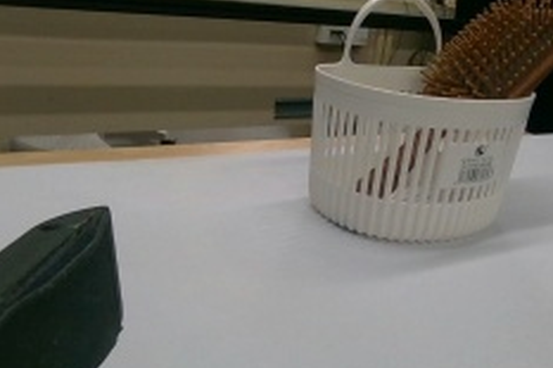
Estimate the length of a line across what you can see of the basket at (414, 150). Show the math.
Real span ≈ 14.2 cm
Edge pixels: (314, 90), (513, 154)
Span in the image = √((513 - 314)² + (154 - 90)²) = 209 px
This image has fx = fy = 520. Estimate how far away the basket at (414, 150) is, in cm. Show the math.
Distance from the camera = focal length × real span / span in the image = 520 × 14.2 / 209 = 35.3 cm
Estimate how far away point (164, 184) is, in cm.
40.5
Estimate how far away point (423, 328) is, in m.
0.266
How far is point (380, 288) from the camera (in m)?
0.298
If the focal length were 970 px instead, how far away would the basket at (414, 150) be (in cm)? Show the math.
Distance from the camera = focal length × real span / span in the image = 970 × 14.2 / 209 = 65.9 cm
